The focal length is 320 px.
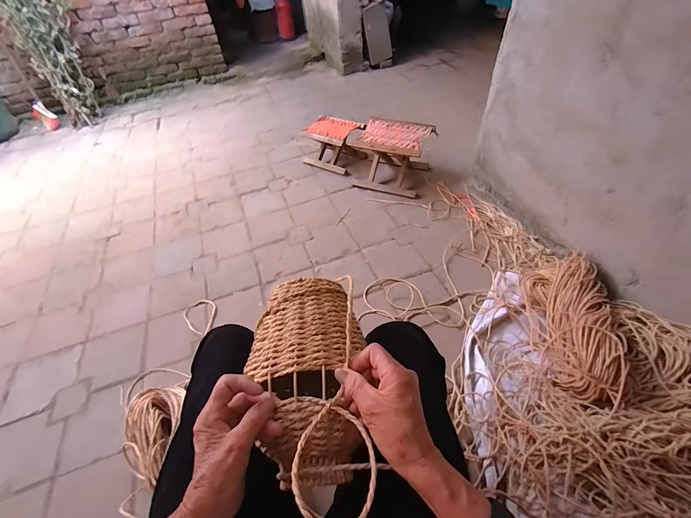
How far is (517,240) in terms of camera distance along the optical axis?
1.256 metres

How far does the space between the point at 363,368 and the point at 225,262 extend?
42.76 inches

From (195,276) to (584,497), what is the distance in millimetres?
1345

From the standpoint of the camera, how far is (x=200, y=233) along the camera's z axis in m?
1.444

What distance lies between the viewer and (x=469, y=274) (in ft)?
3.866

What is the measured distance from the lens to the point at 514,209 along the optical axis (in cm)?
132.3

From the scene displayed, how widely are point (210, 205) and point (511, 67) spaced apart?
4.579 ft

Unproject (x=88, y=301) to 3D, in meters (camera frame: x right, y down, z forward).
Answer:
(-1.001, 0.165, 1.230)

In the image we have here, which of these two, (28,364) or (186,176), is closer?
(28,364)

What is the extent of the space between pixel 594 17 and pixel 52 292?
2.029 m

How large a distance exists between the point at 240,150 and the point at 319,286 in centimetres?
173.3

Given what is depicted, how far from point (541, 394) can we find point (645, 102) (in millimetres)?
781

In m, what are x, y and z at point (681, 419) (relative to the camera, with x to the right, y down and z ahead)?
(0.793, 0.378, 0.745)

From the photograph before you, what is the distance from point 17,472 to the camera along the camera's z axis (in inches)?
32.59

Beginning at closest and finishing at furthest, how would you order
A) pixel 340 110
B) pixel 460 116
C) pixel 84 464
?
pixel 84 464, pixel 460 116, pixel 340 110

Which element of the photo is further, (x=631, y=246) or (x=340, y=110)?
(x=340, y=110)

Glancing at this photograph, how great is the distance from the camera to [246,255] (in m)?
1.315

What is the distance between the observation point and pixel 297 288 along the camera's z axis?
17.58 inches

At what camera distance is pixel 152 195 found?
5.401 feet

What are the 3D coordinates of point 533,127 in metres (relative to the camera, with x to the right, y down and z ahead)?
(0.660, -0.461, 1.108)

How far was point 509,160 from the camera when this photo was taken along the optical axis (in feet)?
4.109

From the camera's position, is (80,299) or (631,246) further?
(80,299)

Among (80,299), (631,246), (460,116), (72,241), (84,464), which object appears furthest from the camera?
(460,116)
